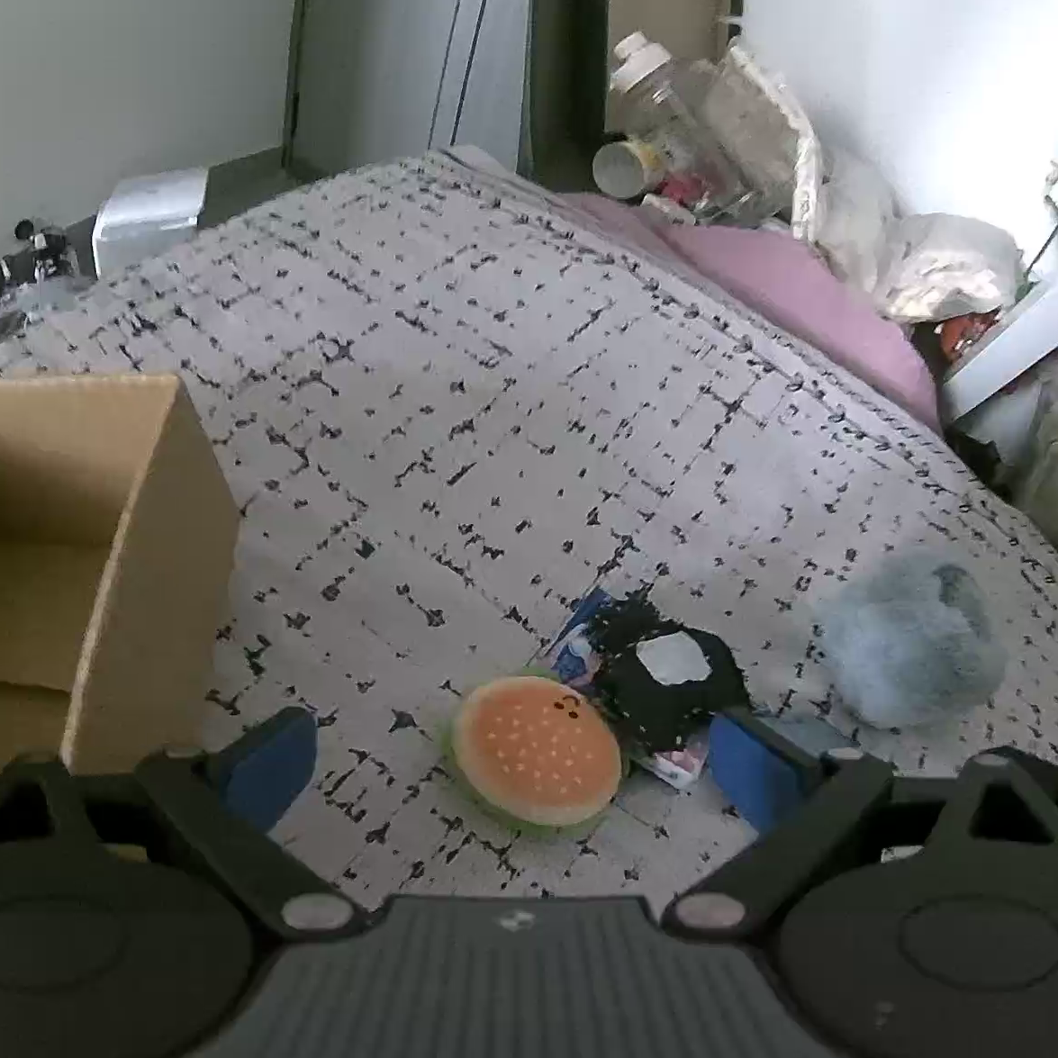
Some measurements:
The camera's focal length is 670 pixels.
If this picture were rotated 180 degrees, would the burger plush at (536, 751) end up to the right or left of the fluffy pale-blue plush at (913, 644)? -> Right
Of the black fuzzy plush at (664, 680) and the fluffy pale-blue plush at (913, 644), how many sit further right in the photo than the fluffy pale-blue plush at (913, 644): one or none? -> None
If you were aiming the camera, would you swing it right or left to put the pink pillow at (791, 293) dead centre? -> Right
